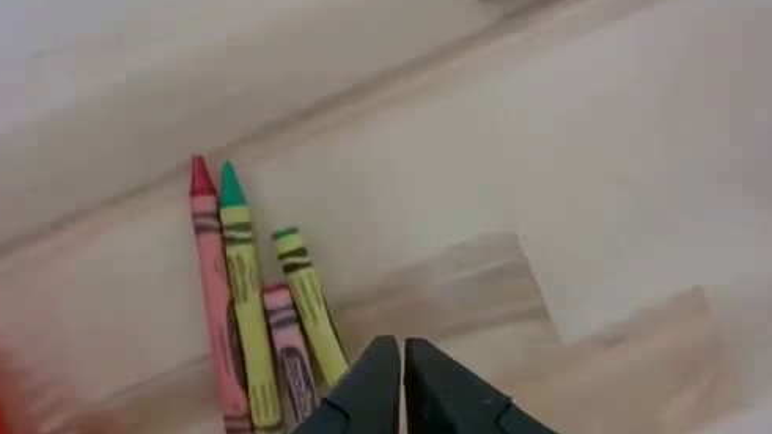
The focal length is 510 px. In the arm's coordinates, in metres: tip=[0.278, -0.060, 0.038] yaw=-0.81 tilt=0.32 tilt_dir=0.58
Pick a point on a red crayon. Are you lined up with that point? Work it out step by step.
Red crayon: pixel (228, 357)
Going straight down, the gripper lands at: (380, 326)
Gap right in the image ≈ -0.046 m
Gap up in the image ≈ -0.009 m
Image right, in the arm's axes = (cos(yaw), sin(yaw)) = (cos(-0.81), sin(-0.81)) = (0.689, -0.724)
Image up, in the arm's axes = (-sin(yaw), cos(yaw)) = (0.724, 0.689)
Move = gap right · image right + gap up · image up = -0.046 · (0.689, -0.724) + (-0.009) · (0.724, 0.689) = (-0.038, 0.027) m
Target = tip + move = (0.278, -0.060) + (-0.038, 0.027) = (0.240, -0.033) m
Length of the move = √((-0.038)² + 0.027²) = 0.047 m
Lined up (within 0.02 m)? 0.047 ≥ 0.02, so no
